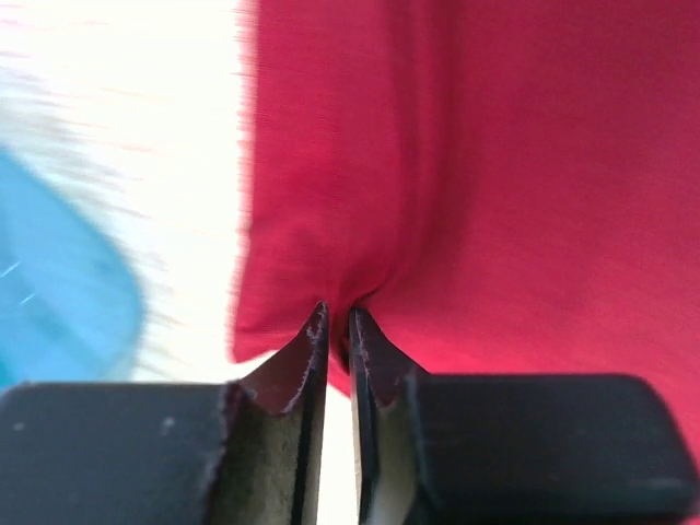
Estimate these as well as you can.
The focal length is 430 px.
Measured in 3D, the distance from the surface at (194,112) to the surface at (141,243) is 79 millimetres.
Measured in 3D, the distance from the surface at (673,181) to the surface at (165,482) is 117 millimetres.
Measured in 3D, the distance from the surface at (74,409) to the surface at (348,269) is 117 millimetres.
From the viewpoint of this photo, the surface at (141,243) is 194 millimetres away.
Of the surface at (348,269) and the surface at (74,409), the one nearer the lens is the surface at (74,409).
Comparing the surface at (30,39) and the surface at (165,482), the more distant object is the surface at (30,39).
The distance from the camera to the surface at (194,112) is 141 millimetres.
